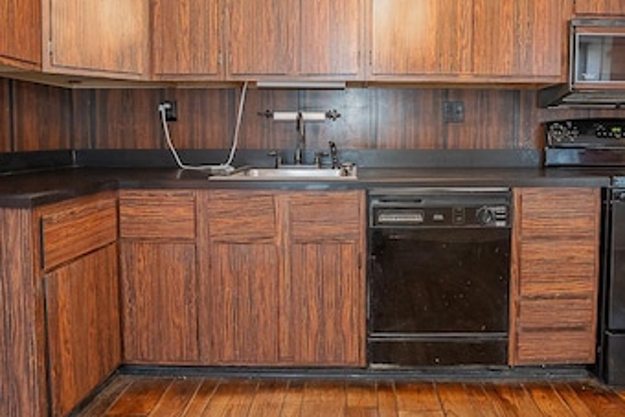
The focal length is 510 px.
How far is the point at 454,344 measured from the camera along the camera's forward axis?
239 centimetres

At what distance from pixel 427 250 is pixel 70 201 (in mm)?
1516

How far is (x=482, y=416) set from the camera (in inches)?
84.2

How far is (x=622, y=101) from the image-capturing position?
268 cm

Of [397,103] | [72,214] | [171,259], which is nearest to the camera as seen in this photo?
[72,214]

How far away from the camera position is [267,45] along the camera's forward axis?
2547 mm

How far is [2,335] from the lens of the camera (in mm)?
1909

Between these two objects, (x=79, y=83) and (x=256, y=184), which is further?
(x=79, y=83)

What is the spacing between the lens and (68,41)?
230 centimetres

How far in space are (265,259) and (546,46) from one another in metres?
1.78

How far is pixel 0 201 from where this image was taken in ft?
6.00

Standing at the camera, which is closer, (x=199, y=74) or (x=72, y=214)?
(x=72, y=214)

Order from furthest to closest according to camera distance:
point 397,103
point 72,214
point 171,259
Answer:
1. point 397,103
2. point 171,259
3. point 72,214

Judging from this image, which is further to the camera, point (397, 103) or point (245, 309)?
point (397, 103)

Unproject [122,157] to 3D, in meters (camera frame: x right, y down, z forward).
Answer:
(-1.10, -0.32, 3.05)

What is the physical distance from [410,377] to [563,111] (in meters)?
1.75

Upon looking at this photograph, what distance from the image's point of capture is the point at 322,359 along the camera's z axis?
8.02 ft

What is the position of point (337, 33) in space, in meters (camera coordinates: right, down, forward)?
(0.13, -0.90, 2.51)

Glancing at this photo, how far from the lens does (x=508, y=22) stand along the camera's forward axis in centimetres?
244

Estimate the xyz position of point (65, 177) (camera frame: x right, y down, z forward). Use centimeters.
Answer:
(-114, -16, 246)

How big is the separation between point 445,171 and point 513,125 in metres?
0.58

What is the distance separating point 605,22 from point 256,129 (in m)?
1.97

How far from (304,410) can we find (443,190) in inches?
44.4
